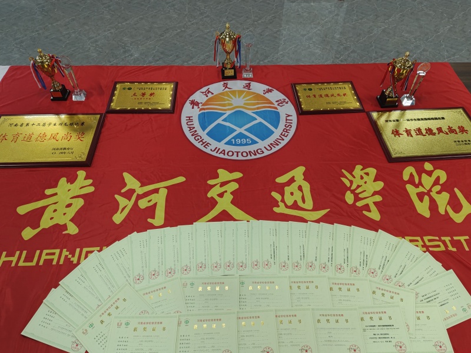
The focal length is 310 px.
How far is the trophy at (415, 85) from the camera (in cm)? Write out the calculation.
Edges: (424, 62), (405, 106)
Real span ≈ 29.7 cm
Apparent span = √((424 − 405)² + (106 − 62)²) = 48 px
Depth = focal length × real span ÷ apparent span = 310 × 29.7 ÷ 48 = 191.8 cm
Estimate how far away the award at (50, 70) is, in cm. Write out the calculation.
Edges: (40, 49), (57, 100)
Real span ≈ 36.5 cm
Apparent span = √((57 − 40)² + (100 − 49)²) = 54 px
Depth = focal length × real span ÷ apparent span = 310 × 36.5 ÷ 54 = 209.5 cm
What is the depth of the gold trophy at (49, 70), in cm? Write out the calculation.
Edges: (39, 48), (57, 100)
Real span ≈ 36.6 cm
Apparent span = √((57 − 39)² + (100 − 48)²) = 55 px
Depth = focal length × real span ÷ apparent span = 310 × 36.6 ÷ 55 = 206.3 cm
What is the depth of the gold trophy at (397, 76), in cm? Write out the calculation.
Edges: (407, 51), (387, 107)
Real span ≈ 40.2 cm
Apparent span = √((407 − 387)² + (107 − 51)²) = 59 px
Depth = focal length × real span ÷ apparent span = 310 × 40.2 ÷ 59 = 211.2 cm
